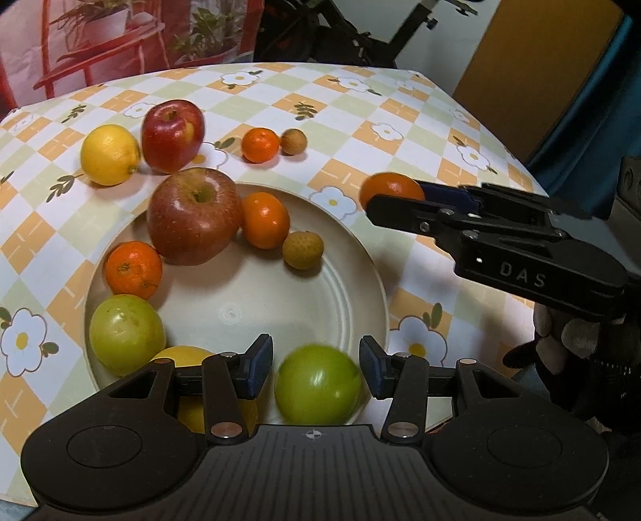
Compute the depth of the point at <130, 257> in camera coordinates.

15.8 centimeters.

The point at <300, 48> vs the point at <375, 376>, which is nearer the lens?

The point at <375, 376>.

Figure out the depth difference between the point at <366, 227> and the closer point at <165, 145>

4.9 centimeters.

Measure how far the point at <165, 145> and the point at <389, 272> are from each other.

21.3 centimeters.

Distance between the point at <366, 227> and the point at <534, 134> please

82.2 centimeters.

How far away from the viewer does the point at <389, 272> sit?

23.9 centimeters.

Quick sanity check: the point at <534, 134> more than 50 centimeters out from the camera?

Yes.

Not the pixel distance, the real one: how far is the point at <130, 257> from the point at <375, 376>?

15.2 centimeters.

